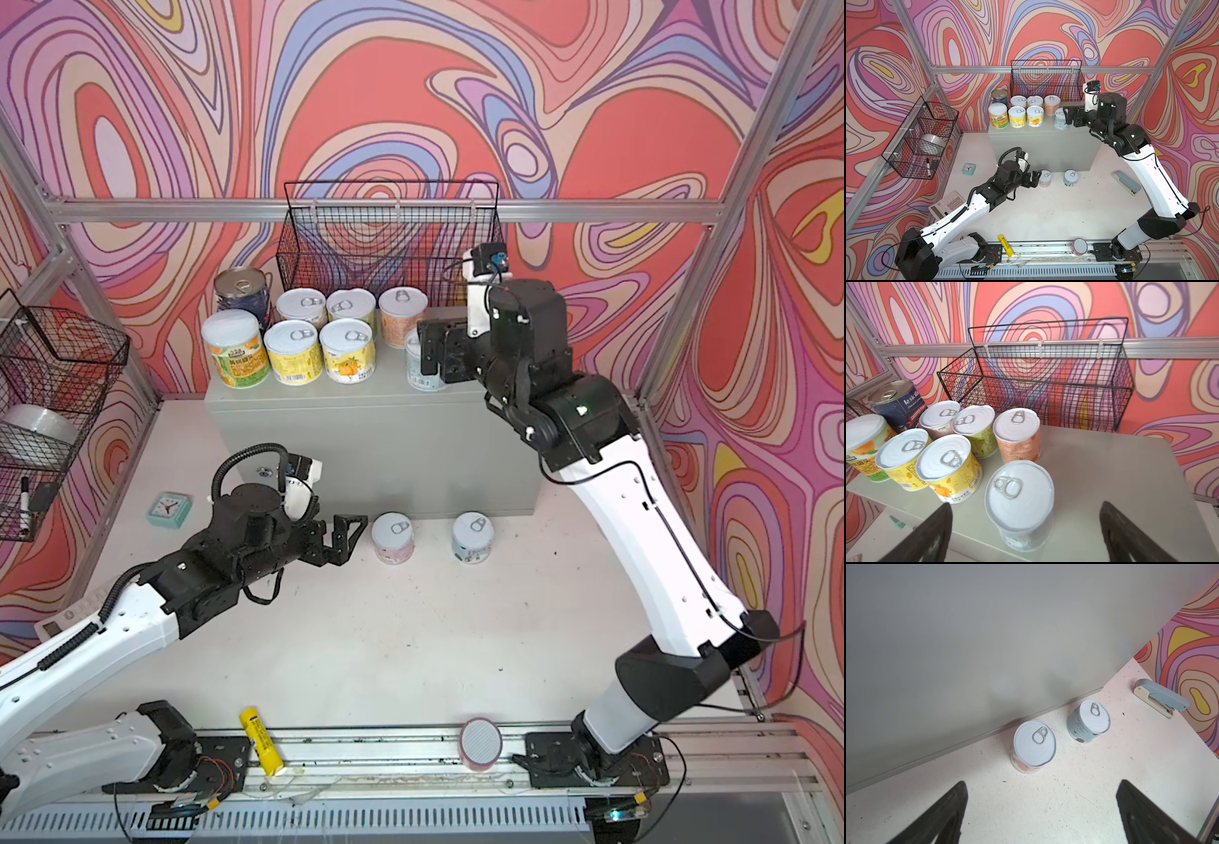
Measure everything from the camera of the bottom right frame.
### Please say whether the pink can near <1033, 745> lies to the right of the robot's hand.
Nope.

### How far would the fingers have to move in a straight line to touch the blue can near <1088, 720> in m? Round it.
About 0.25 metres.

### If the end effector travels 0.21 metres straight along where it's pointed, does it stop short of the pink can near <1033, 745>?
Nope.

